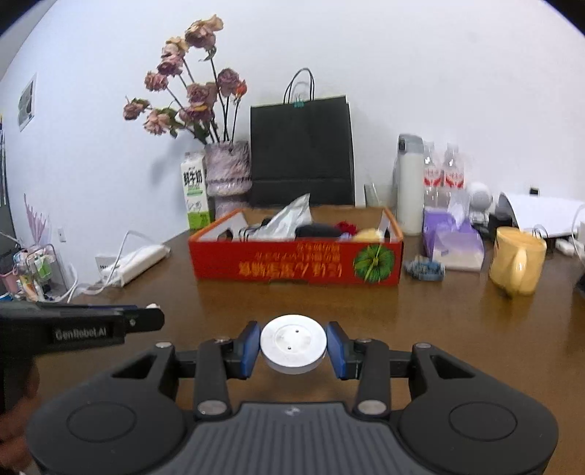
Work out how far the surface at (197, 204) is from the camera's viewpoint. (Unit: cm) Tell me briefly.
From the viewpoint of this photo, the surface at (197, 204) is 75.0 cm away.
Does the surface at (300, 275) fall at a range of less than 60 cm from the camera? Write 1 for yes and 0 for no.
1
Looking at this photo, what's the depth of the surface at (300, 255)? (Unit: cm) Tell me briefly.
The surface at (300, 255) sits 37.9 cm from the camera.
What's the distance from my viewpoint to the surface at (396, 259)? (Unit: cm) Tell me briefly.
The depth of the surface at (396, 259) is 35.5 cm.
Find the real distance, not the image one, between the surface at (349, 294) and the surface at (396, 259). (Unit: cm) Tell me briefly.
distance from the surface at (349, 294) to the surface at (396, 259) is roughly 8.1 cm
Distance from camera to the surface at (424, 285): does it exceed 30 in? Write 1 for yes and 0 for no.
0
